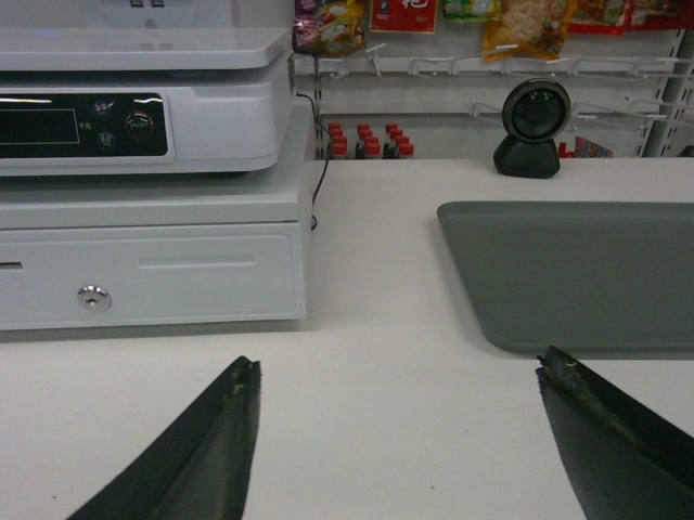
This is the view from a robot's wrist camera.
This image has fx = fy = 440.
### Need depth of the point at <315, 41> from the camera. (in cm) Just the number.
102.1

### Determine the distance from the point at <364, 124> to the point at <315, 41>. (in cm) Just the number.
22.3

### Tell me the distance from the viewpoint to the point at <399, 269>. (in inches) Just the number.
17.1

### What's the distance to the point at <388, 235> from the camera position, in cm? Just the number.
50.2

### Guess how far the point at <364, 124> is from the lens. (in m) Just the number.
1.119

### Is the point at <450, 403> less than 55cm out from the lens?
yes

